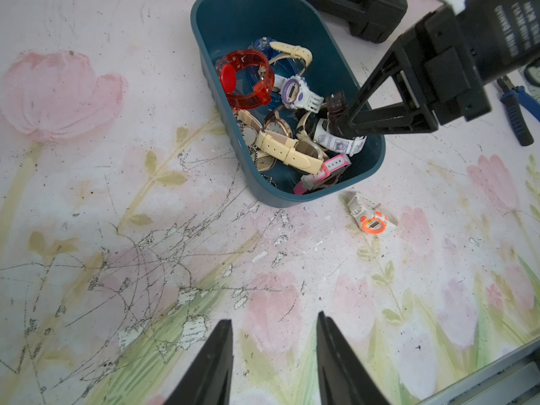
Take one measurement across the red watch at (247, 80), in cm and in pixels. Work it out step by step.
Real size ≈ 7.0 cm
Edge pixels: (237, 50), (257, 106)
Size in pixels = √((257 - 237)² + (106 - 50)²) = 59 px
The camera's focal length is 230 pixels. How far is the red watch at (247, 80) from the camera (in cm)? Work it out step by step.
Distance from the camera = focal length · real size / size in pixels = 230 · 7.0 / 59 = 27.3 cm
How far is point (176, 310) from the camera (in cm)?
21.5
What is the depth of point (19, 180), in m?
0.211
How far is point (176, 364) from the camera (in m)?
0.203
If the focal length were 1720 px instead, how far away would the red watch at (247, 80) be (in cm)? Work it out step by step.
Distance from the camera = focal length · real size / size in pixels = 1720 · 7.0 / 59 = 204.1 cm
